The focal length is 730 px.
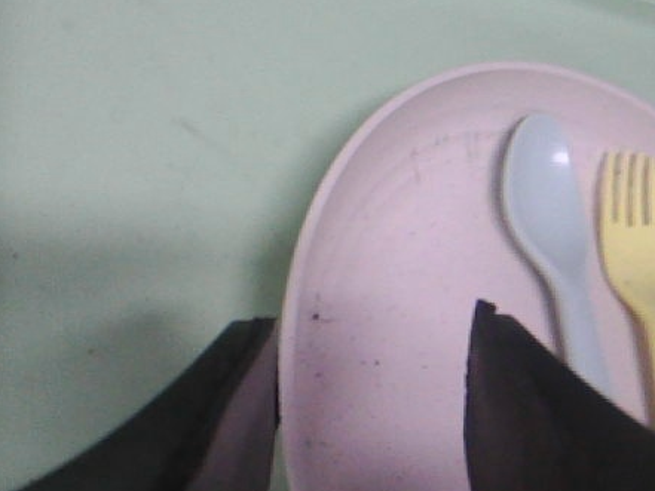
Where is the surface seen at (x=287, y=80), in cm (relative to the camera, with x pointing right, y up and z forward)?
(-1.2, 4.9, 21.3)

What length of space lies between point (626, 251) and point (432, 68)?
0.09m

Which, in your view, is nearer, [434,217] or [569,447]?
[569,447]

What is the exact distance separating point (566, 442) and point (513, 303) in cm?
14.0

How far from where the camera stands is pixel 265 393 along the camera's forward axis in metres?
0.11

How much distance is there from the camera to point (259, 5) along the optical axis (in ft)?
0.71

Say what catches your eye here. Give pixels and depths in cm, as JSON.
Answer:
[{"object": "fork", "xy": [646, 275], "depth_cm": 23.6}, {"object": "plate", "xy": [386, 258], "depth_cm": 20.4}]

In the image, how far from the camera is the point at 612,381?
219 millimetres

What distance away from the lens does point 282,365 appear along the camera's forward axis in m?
0.14

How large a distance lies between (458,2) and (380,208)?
99mm

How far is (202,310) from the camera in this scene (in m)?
0.18

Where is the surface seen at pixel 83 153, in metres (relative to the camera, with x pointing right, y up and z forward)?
(-0.059, 0.023, 0.180)

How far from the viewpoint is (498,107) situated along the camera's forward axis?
0.22 metres

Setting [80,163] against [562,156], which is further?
[562,156]

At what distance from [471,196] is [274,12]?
8.3cm

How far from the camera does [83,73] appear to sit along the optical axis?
18.7 centimetres

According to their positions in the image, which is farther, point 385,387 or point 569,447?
point 385,387

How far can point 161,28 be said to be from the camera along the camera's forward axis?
0.20 m
